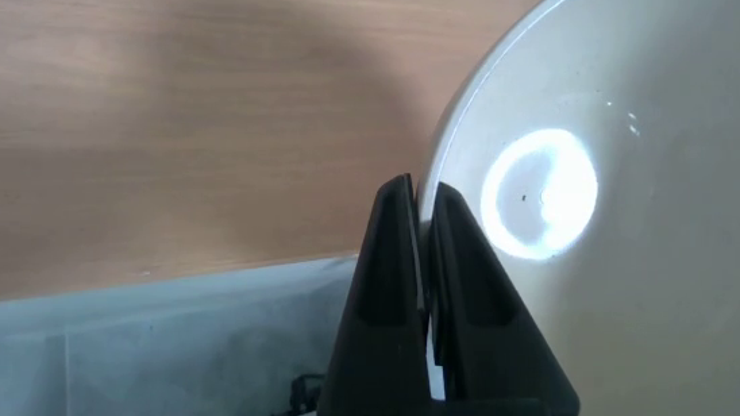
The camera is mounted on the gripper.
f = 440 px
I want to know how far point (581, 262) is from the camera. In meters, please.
0.184

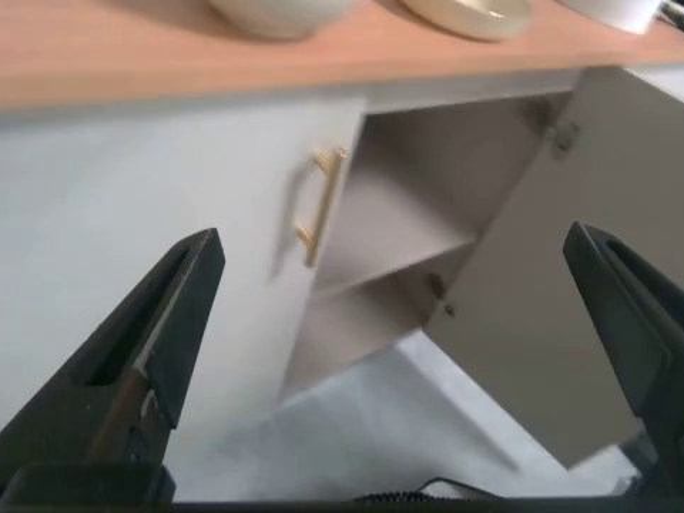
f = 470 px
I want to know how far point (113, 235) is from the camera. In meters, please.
0.332

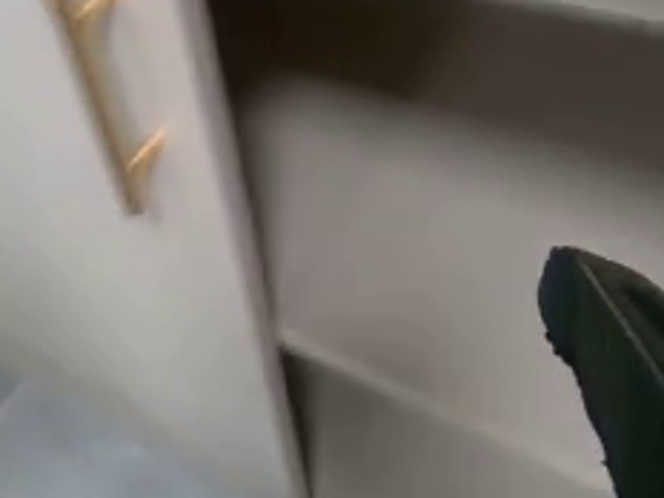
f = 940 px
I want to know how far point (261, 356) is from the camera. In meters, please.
0.620

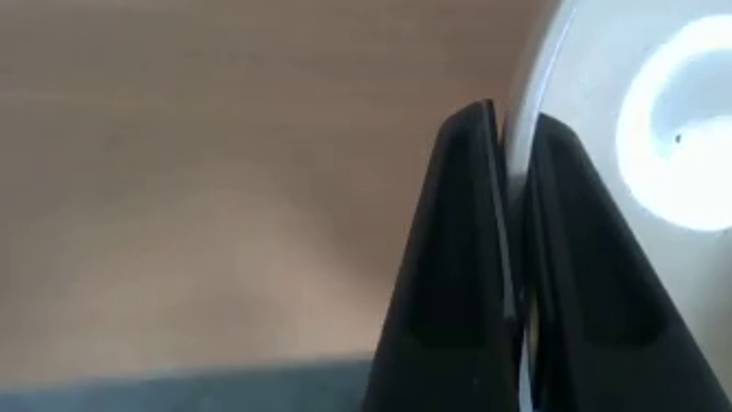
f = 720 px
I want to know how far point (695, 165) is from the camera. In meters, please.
0.172

